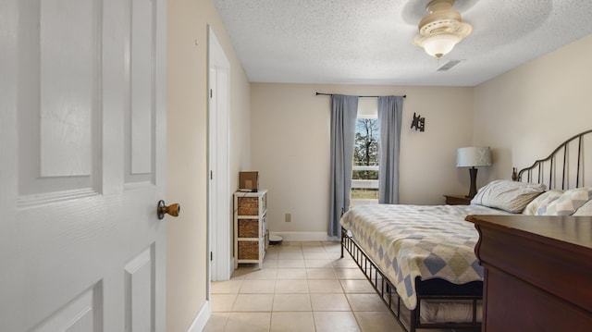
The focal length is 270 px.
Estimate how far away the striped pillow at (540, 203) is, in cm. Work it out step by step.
Endpoints: (525, 214), (556, 189)
True size ≈ 36.5 cm
Size in the image = √((556 − 525)² + (214 − 189)²) = 40 px
Depth = focal length × true size ÷ size in the image = 270 × 36.5 ÷ 40 = 246.4 cm
